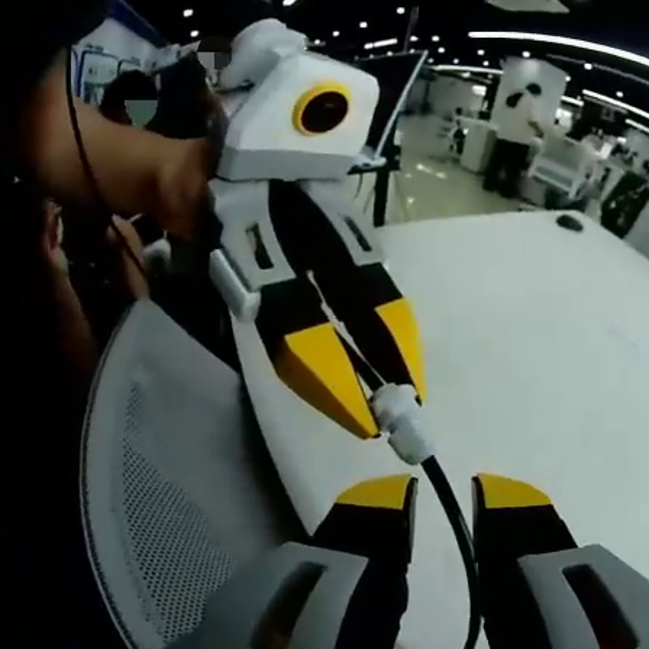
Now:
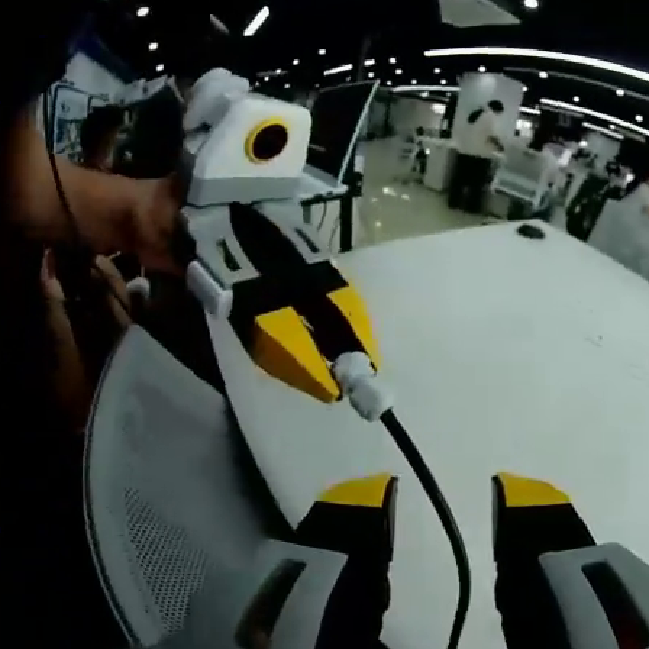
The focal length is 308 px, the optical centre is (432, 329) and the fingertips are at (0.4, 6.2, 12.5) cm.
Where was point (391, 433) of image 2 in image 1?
[427, 473]
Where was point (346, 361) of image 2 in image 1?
[389, 394]
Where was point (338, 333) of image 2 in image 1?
[383, 358]
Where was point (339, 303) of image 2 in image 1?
[388, 320]
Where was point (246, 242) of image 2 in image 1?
[283, 231]
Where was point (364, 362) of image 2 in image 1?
[409, 397]
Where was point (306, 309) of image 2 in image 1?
[346, 318]
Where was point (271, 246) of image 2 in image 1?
[314, 239]
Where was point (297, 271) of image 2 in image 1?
[342, 273]
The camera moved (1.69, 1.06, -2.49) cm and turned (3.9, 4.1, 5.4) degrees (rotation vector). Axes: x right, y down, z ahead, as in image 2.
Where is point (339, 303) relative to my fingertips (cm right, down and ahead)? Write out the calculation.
Match in image 1: (388, 320)
Lens distortion: too large to triangulate
Estimated depth ~ 14.9 cm
Right of the camera ~ -4.7 cm
Down from the camera ~ -1.3 cm
From the fingertips = (right, down, depth) - fingertips = (-4.7, -1.3, 14.9) - (0.4, 6.2, 12.5) = (-5.1, -7.5, 2.4) cm
Between the fingers? no
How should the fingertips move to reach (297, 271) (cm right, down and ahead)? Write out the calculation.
Match in image 1: (342, 273)
Lens distortion: too large to triangulate
Estimated depth ~ 14.6 cm
Right of the camera ~ -7.0 cm
Down from the camera ~ -3.0 cm
From the fingertips = (right, down, depth) - fingertips = (-7.0, -3.0, 14.6) - (0.4, 6.2, 12.5) = (-7.4, -9.2, 2.1) cm
Between the fingers? no
